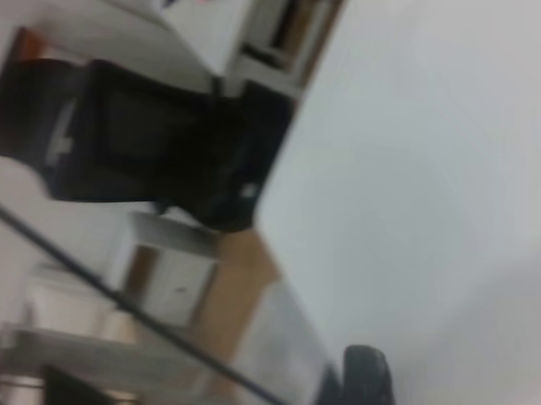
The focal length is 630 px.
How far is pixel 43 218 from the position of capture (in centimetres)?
279.9

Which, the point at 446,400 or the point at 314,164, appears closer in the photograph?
the point at 446,400

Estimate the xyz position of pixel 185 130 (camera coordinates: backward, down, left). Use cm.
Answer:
(-168.2, -18.8, 22.3)

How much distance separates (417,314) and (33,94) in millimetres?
1491

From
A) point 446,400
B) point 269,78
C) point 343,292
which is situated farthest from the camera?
point 269,78

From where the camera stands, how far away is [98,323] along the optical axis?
2.599 metres

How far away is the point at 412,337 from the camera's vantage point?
462 millimetres

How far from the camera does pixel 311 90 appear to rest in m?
0.727

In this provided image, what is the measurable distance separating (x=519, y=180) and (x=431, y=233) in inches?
3.37

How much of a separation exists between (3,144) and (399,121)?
1.445 metres

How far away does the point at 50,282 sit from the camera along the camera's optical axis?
2551mm

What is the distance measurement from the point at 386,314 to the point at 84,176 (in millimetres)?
1300

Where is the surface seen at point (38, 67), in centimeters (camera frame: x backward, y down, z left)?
(-169.4, -35.1, 60.3)

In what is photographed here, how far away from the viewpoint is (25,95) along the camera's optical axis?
170.7 cm

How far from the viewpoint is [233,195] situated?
1717mm

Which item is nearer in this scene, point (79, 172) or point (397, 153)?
point (397, 153)

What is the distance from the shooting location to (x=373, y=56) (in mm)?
618

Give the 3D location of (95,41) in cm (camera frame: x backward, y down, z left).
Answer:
(-279.8, -69.4, 75.1)

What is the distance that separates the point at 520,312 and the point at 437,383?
84 mm

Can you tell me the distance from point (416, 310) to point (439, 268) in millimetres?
37

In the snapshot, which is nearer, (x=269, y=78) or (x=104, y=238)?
(x=269, y=78)

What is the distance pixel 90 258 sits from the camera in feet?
9.569

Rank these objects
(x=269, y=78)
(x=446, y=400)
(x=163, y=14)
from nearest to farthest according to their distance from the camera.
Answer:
(x=446, y=400), (x=269, y=78), (x=163, y=14)
